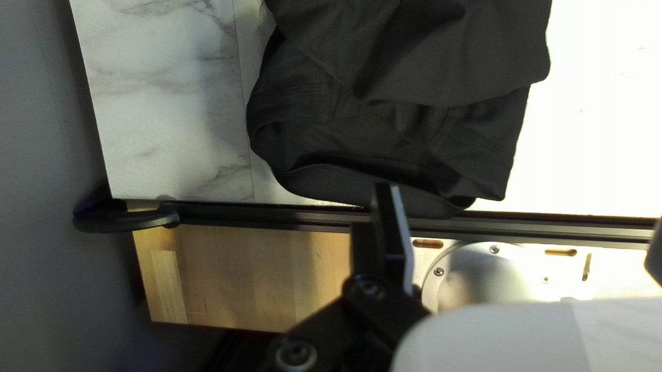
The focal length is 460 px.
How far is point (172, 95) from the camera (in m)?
0.429
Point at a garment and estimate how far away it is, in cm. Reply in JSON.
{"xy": [406, 59], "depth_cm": 33.5}
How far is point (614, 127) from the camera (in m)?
0.371
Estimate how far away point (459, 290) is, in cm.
37.2
